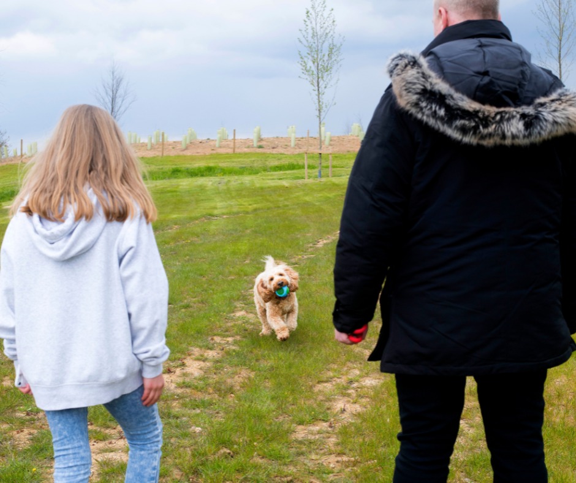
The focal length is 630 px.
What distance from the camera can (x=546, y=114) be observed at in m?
2.29

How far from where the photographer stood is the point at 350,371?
589cm

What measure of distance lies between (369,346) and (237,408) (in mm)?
2240

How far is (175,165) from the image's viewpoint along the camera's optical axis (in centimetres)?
3916

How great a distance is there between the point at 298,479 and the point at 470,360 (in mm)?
1928

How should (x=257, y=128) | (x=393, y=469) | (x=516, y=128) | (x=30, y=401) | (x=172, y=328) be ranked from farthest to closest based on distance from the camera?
1. (x=257, y=128)
2. (x=172, y=328)
3. (x=30, y=401)
4. (x=393, y=469)
5. (x=516, y=128)

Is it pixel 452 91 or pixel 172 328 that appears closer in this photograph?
pixel 452 91

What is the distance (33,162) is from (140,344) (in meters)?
0.93

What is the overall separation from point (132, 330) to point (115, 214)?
0.48m

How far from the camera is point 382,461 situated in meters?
3.99

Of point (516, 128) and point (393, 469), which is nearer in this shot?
point (516, 128)

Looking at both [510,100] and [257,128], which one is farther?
[257,128]

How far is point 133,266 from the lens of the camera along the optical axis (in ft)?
8.19

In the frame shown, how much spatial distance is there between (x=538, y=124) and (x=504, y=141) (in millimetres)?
138

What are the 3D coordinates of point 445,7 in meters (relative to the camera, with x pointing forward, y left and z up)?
(2.54, -0.64, 0.95)

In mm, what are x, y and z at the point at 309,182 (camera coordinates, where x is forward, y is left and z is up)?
(27094, -939, 2527)

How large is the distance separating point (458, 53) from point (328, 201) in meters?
18.3

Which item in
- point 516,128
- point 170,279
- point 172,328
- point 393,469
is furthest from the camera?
point 170,279

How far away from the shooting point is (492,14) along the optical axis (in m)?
2.49

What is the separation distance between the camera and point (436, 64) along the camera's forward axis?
7.75 feet

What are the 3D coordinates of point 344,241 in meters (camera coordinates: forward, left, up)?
(2.47, -0.22, 0.00)

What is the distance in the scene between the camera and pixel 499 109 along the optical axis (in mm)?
2279

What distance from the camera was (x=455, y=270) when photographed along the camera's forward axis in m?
2.34
